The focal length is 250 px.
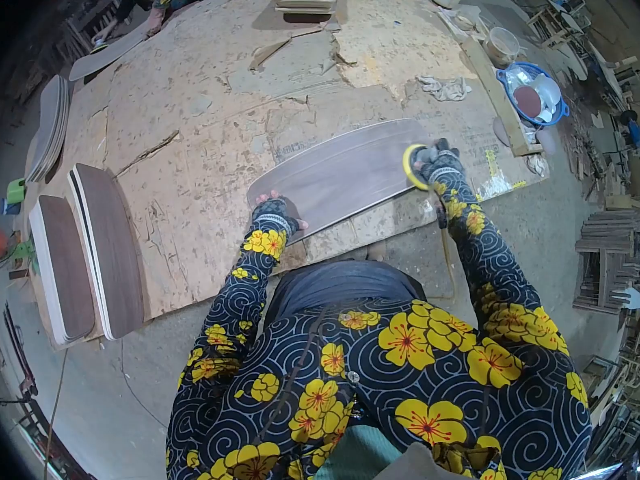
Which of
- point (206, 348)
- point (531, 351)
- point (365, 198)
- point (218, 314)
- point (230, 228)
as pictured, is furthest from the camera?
point (230, 228)

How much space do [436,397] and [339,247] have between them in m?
0.472

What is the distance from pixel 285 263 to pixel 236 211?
0.183 m

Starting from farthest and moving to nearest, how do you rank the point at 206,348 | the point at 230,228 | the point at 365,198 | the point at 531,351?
the point at 230,228
the point at 365,198
the point at 206,348
the point at 531,351

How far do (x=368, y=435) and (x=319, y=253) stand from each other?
485mm

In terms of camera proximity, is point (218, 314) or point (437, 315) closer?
point (437, 315)

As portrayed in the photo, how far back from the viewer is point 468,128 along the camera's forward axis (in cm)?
63.1

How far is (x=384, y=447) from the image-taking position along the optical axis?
13.8cm

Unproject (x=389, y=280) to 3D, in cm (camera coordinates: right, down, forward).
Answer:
(12.1, 7.1, 42.0)

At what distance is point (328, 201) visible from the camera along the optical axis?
549mm

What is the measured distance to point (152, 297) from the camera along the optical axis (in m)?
0.601

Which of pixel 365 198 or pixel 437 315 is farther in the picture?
pixel 365 198

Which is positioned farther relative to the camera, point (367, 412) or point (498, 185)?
point (498, 185)

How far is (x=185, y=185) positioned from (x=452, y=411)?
712 mm

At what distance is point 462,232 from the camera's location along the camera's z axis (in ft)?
1.324

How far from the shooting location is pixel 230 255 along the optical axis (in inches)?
24.57

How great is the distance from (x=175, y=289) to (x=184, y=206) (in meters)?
0.227

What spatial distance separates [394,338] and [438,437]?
0.116m

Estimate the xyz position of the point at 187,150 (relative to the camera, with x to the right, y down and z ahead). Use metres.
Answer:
(-0.372, -0.250, 0.595)

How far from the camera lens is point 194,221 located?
0.605m

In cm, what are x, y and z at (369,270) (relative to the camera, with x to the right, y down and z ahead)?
(8.7, 5.4, 43.2)

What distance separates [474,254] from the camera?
0.364 metres

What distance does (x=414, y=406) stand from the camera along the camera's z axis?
0.536 feet
